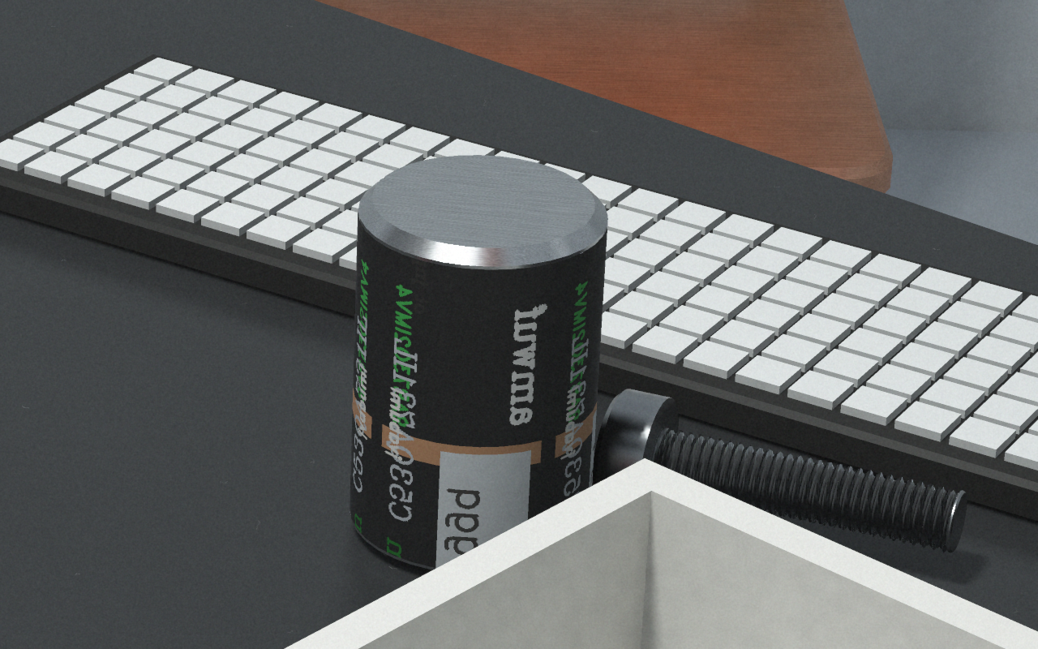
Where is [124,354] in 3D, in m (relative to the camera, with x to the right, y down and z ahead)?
(-0.131, 0.010, 1.260)

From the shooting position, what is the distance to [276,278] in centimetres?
130.0

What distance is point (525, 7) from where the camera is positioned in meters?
2.786

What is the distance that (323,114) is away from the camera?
4.611ft

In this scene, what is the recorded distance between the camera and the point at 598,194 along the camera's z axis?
1.352 metres

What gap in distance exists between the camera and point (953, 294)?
50.81 inches

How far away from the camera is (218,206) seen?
4.378 feet

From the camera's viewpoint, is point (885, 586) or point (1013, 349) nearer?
point (885, 586)

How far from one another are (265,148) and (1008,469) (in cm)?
32.8

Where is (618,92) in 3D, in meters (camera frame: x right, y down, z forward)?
(0.069, -0.162, 2.649)

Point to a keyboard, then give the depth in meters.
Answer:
[671,279], 1.292 meters

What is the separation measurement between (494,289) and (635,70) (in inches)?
63.31

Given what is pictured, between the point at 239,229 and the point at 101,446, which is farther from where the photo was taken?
the point at 239,229

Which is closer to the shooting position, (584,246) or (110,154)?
(584,246)

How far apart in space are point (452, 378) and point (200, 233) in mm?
235

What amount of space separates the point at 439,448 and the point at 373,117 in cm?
31.3

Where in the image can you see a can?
(473, 352)

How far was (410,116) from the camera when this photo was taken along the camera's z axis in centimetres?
145.1

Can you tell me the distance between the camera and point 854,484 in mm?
1148
